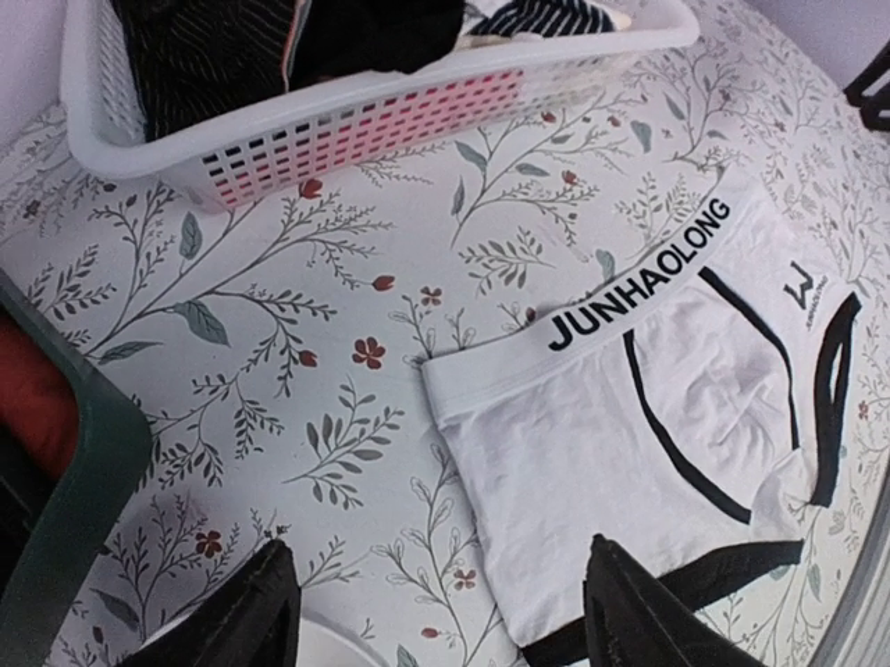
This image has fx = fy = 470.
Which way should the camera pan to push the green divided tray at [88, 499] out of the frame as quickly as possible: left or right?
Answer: right
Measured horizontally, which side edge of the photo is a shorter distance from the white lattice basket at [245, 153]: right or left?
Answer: left
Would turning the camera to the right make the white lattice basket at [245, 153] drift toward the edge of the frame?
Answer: yes
